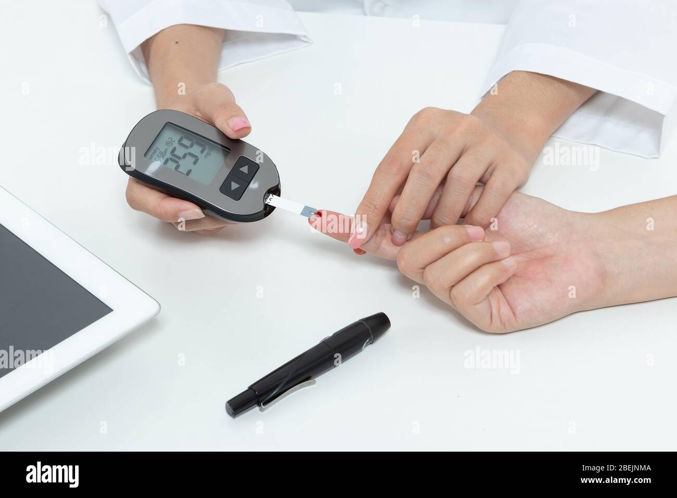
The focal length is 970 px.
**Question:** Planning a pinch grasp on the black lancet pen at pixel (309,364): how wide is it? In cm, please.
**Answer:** About 1.4 centimeters.

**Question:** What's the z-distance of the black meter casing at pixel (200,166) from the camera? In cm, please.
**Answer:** About 57.1 centimeters.

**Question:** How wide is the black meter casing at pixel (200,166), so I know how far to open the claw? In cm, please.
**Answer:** About 4.6 centimeters.

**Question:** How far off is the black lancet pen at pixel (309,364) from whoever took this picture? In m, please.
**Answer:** About 0.516 meters.

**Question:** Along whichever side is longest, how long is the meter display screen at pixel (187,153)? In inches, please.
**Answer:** About 1.7 inches.

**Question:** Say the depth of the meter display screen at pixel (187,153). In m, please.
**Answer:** About 0.574 meters.

